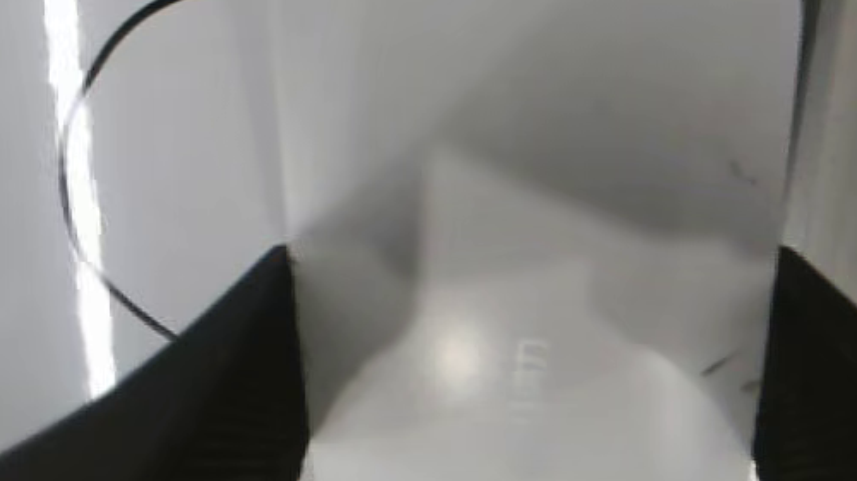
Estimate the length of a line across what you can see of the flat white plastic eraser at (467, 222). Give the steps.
Actual size ≈ 5.9 cm
Opposite edges: (293, 222), (780, 222)
Apparent size = 780 − 293 = 487 px
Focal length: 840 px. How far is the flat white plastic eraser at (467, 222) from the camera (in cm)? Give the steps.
Distance = focal length × actual size ÷ apparent size = 840 × 5.9 ÷ 487 = 10.2 cm
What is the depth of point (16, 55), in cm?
17.6
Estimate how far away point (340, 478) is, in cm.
11.5
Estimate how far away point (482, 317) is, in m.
0.106
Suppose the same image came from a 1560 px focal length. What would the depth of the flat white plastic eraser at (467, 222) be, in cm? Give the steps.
Distance = focal length × actual size ÷ apparent size = 1560 × 5.9 ÷ 487 = 18.9 cm
